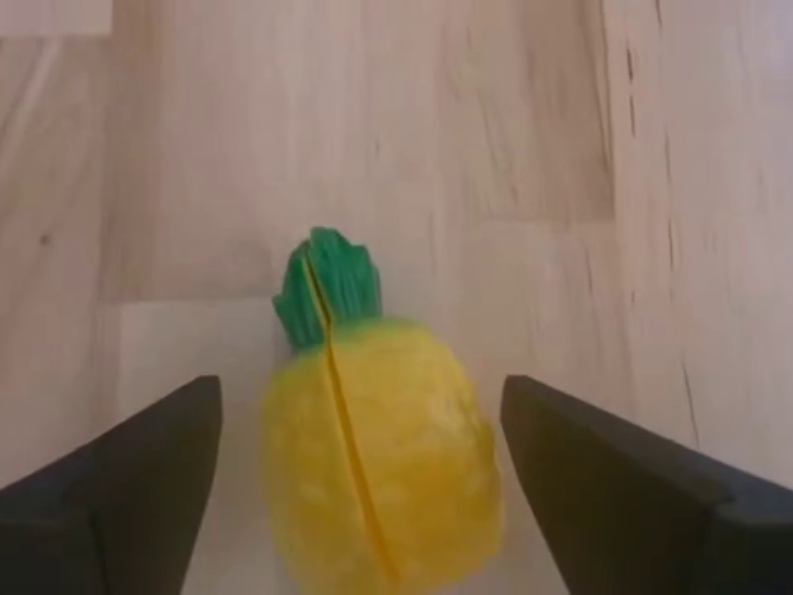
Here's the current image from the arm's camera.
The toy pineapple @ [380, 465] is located 0.7 in from the end effector's fingertips.
